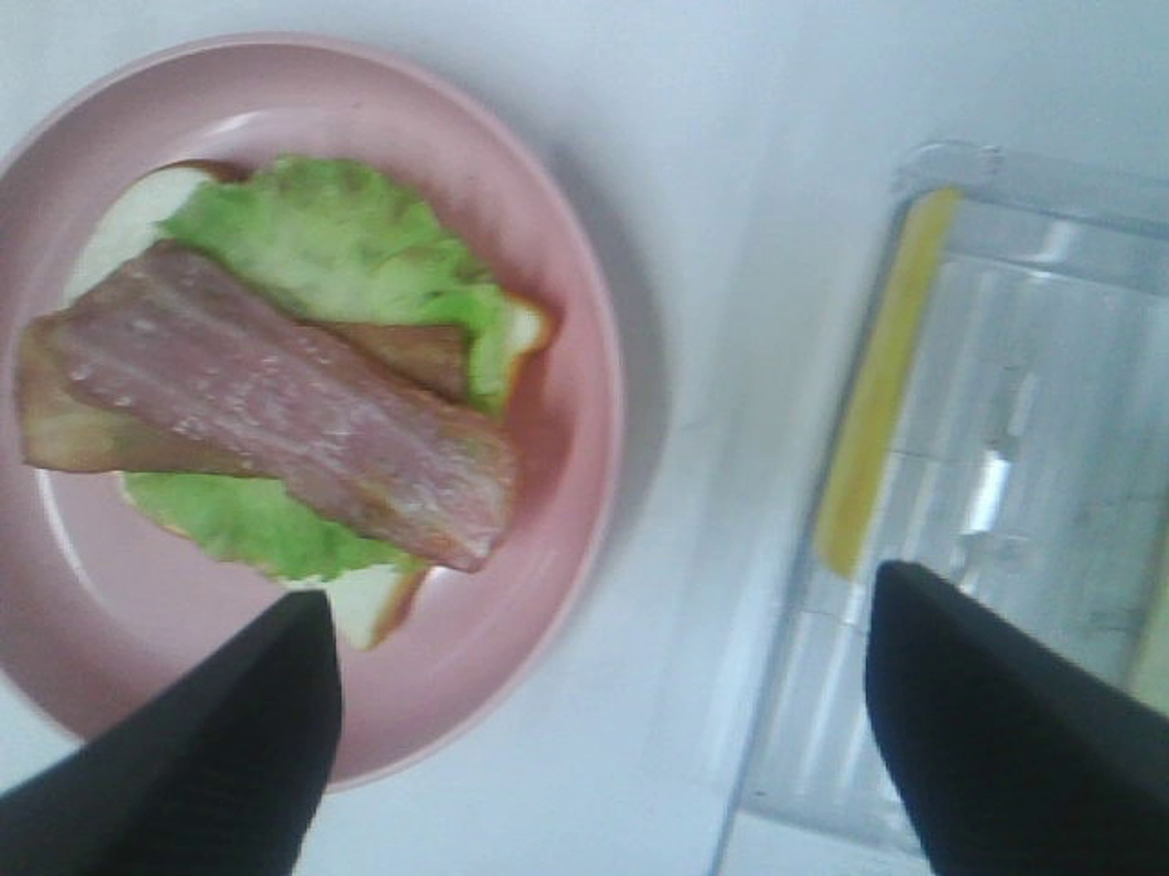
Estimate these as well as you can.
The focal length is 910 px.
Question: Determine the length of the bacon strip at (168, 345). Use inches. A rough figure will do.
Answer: ~5 inches

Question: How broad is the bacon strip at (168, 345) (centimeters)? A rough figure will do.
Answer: ~4 centimeters

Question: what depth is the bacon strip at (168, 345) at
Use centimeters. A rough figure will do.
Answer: ~25 centimeters

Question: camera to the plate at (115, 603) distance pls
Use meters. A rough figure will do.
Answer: ~0.29 meters

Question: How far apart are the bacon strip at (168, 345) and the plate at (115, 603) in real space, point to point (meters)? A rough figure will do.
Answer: ~0.09 meters

